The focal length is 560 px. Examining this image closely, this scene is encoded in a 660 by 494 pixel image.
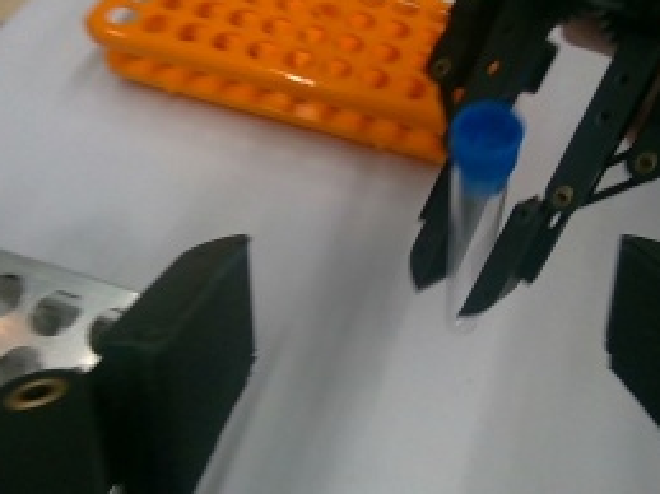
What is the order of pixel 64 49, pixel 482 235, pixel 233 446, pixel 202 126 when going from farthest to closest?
pixel 64 49, pixel 202 126, pixel 233 446, pixel 482 235

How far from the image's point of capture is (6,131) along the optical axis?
0.355 meters

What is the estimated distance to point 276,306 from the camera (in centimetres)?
29.2

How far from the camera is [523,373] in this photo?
271mm

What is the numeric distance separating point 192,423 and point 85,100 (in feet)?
1.130

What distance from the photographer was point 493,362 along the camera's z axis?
274 millimetres

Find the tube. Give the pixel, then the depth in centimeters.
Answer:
(477, 227), 14.7 centimeters

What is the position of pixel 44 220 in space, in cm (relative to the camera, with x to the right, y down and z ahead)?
(-15.8, -1.5, 32.2)

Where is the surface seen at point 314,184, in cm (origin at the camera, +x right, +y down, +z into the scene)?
(-0.8, -3.7, 33.0)

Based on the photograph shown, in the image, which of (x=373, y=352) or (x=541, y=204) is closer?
(x=541, y=204)

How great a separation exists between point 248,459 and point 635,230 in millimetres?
246

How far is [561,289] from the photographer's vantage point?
0.293m

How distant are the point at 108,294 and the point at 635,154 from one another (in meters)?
0.186

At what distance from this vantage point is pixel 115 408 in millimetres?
68

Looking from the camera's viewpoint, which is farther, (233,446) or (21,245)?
(21,245)

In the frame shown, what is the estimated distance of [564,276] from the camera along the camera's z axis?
29.6cm

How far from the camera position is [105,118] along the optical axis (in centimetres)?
35.9

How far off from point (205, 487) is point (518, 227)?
0.184 m
